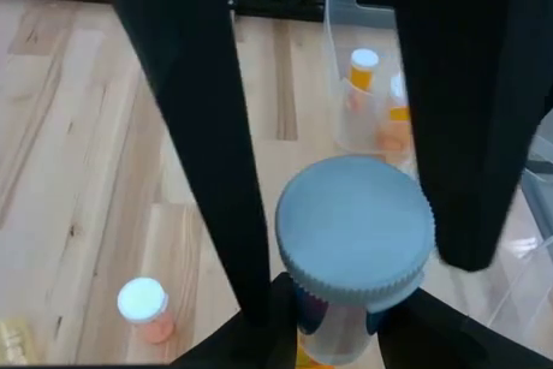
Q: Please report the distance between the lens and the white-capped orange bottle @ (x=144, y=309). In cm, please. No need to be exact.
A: 23 centimetres
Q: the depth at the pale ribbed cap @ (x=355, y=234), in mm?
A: 61 millimetres
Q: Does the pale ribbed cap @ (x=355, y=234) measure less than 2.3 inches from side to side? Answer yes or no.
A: yes
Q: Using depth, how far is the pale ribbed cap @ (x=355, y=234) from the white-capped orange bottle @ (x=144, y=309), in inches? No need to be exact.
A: 8 inches
